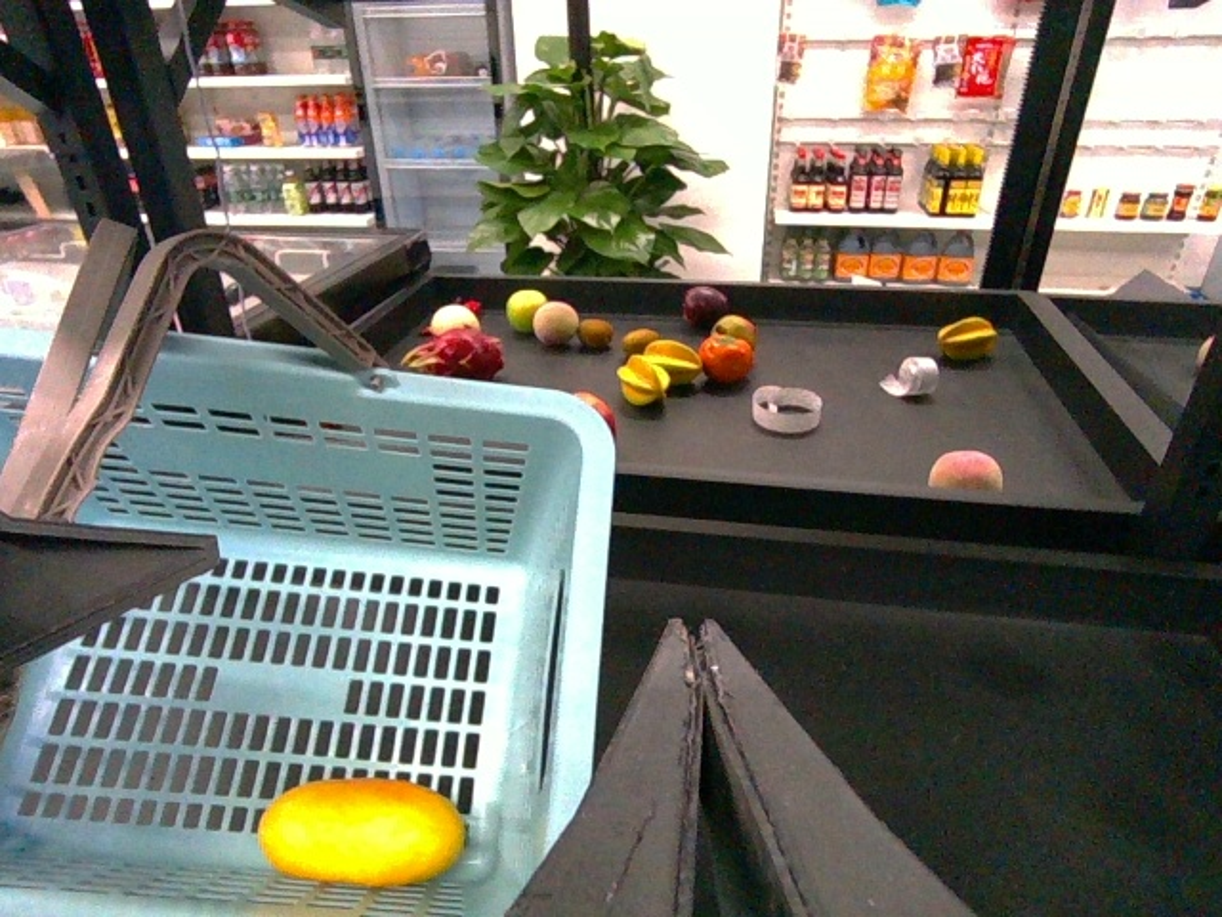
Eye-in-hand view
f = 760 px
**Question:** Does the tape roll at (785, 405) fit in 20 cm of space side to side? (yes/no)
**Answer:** yes

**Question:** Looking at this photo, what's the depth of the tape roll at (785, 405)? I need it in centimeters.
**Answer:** Looks like 110.4 cm.

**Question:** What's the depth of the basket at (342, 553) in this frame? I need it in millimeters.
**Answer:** That's 549 mm.

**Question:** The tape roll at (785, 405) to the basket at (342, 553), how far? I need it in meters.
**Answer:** I get 0.728 m.

